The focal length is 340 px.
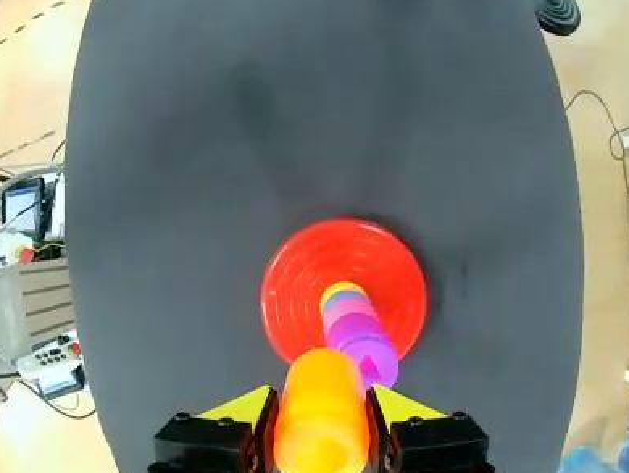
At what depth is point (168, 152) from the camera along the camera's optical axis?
36.7 cm

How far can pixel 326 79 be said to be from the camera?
35.9 centimetres

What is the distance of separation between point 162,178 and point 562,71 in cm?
154.5

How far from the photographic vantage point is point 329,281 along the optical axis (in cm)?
33.0

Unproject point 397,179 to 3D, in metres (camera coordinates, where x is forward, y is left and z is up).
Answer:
(0.351, -0.087, 0.061)

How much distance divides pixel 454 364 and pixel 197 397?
0.995 ft

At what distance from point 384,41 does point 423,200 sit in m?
0.200

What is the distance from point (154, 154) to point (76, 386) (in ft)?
2.692

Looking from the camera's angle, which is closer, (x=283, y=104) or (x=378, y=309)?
(x=378, y=309)

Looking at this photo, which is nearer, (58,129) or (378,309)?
(378,309)

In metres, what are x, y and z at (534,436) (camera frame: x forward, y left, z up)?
(0.329, -0.295, -0.264)

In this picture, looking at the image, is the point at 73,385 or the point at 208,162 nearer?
the point at 208,162

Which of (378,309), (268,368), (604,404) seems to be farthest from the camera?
(604,404)

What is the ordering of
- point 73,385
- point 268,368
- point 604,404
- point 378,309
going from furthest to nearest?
1. point 604,404
2. point 73,385
3. point 268,368
4. point 378,309

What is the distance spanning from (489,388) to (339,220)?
0.873ft

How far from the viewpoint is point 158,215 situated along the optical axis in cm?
36.6

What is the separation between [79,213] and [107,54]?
0.769ft

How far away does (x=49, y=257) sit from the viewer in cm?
84.3

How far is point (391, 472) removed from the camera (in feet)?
0.230

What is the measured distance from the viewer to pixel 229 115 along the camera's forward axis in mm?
364

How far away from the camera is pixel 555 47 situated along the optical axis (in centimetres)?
105.1

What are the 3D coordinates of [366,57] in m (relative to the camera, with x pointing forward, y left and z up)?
(0.356, -0.058, 0.210)

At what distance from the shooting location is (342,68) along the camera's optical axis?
35.8 centimetres
